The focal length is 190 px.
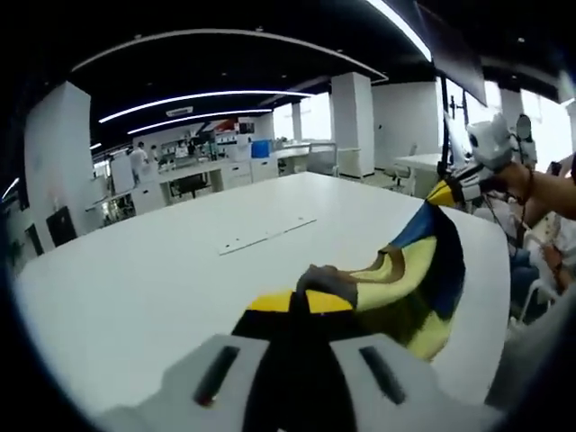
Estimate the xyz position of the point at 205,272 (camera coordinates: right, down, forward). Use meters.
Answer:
(-0.197, 0.130, 0.363)

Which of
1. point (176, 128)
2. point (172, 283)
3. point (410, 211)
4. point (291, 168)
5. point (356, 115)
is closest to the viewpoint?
point (172, 283)

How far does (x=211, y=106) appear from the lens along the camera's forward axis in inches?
217.67

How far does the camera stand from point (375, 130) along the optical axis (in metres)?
4.755

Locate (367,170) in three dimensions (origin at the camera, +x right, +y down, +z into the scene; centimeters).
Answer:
(180.3, -105.9, 450.0)

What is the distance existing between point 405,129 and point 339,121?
1.787 meters

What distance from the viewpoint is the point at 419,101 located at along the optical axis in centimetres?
341.4

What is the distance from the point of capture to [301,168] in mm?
2981

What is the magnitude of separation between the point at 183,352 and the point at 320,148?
10.008 feet

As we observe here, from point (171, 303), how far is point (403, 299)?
0.411m

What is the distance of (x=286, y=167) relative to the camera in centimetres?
338.8

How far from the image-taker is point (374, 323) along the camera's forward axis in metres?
0.223

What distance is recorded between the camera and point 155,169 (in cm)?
178.0

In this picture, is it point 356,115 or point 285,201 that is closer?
point 285,201

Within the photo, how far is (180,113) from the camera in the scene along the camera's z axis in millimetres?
4879

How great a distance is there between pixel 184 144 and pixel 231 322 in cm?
639.8

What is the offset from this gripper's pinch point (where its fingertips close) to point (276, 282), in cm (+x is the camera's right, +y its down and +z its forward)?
(-3.4, 7.9, 21.1)

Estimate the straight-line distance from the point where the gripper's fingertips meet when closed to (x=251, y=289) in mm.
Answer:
226

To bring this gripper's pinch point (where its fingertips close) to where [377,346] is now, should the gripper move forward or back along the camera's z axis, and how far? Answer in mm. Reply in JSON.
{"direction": "back", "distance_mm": 69}

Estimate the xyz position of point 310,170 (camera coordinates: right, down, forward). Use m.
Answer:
(0.220, -0.636, 2.841)

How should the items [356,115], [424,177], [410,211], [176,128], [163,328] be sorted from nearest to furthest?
[163,328]
[410,211]
[424,177]
[356,115]
[176,128]

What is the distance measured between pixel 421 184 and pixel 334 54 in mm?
2890

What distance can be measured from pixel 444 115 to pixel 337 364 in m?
0.936

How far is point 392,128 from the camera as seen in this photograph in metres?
4.309

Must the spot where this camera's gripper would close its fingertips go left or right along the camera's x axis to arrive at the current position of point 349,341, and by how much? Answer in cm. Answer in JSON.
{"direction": "right", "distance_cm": 2.4}

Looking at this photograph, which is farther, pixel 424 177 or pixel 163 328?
pixel 424 177

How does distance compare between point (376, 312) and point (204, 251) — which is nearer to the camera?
point (376, 312)
